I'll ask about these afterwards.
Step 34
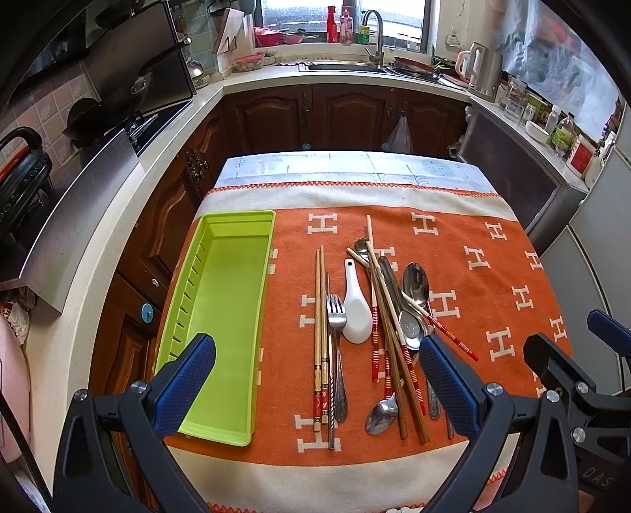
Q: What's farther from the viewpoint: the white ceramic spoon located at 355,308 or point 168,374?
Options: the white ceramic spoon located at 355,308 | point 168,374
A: the white ceramic spoon located at 355,308
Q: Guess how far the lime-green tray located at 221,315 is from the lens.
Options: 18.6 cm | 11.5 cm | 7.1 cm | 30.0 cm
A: 30.0 cm
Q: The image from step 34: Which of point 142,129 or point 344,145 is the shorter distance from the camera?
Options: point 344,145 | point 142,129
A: point 142,129
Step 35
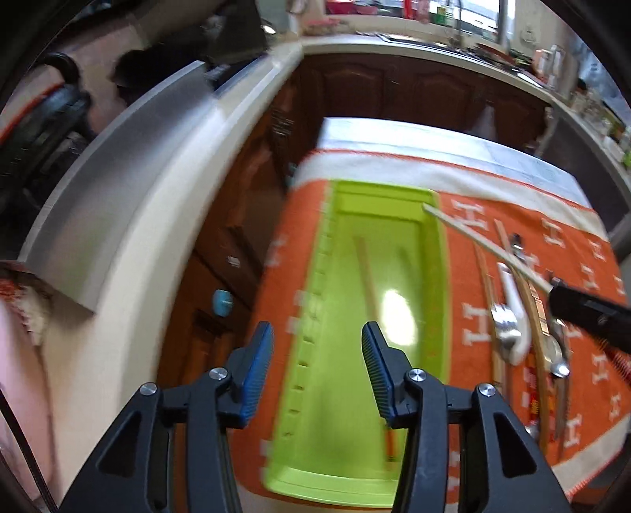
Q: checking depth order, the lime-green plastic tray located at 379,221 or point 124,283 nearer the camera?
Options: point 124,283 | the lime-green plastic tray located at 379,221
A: point 124,283
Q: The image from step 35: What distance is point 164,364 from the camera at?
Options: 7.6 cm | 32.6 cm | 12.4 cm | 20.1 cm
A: 20.1 cm
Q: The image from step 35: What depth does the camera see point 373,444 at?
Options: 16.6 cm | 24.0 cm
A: 16.6 cm
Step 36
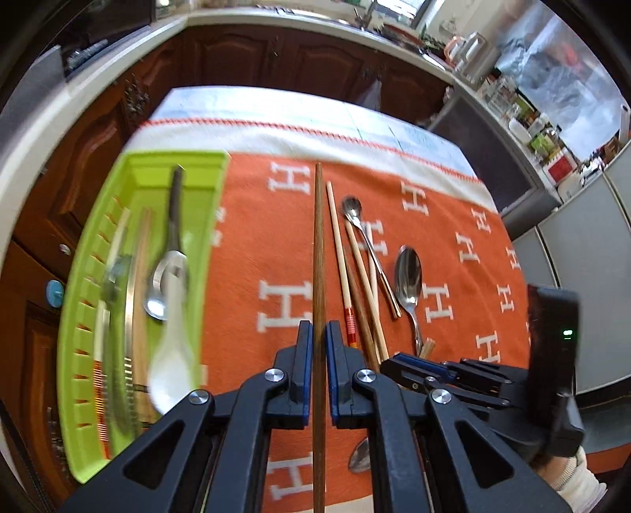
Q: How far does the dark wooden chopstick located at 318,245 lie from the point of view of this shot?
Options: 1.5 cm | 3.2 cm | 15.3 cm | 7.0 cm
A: 15.3 cm
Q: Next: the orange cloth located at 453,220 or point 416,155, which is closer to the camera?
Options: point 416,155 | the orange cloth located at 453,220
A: the orange cloth located at 453,220
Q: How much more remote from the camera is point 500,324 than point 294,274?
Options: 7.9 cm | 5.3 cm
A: 5.3 cm
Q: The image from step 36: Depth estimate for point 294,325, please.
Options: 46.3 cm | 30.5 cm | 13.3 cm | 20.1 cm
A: 20.1 cm
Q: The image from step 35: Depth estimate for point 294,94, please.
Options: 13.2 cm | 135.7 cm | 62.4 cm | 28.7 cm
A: 62.4 cm
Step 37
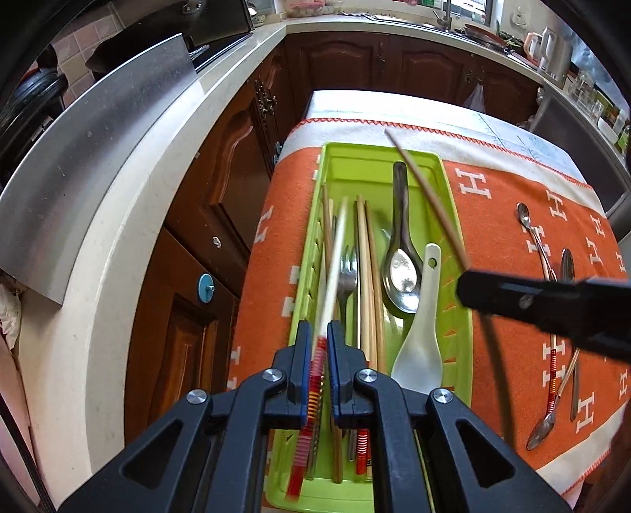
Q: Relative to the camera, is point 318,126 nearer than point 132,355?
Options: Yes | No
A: No
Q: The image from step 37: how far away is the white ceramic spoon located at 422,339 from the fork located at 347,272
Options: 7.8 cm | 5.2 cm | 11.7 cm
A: 7.8 cm
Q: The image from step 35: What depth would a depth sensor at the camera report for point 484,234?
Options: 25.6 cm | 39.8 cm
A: 25.6 cm
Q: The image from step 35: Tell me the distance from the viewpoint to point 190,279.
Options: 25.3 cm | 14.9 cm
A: 25.3 cm
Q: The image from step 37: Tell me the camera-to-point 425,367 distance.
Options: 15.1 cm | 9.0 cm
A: 15.1 cm
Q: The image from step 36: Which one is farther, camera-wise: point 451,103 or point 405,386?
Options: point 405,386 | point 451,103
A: point 451,103
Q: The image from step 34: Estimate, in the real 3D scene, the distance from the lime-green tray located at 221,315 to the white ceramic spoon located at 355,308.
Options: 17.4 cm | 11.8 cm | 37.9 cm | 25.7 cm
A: 17.4 cm
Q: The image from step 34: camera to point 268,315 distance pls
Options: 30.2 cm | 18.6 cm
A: 30.2 cm
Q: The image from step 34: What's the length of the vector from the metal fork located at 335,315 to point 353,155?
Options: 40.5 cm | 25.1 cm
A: 40.5 cm
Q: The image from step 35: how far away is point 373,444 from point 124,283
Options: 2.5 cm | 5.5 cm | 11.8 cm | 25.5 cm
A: 25.5 cm
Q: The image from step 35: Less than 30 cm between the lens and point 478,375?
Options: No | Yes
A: Yes
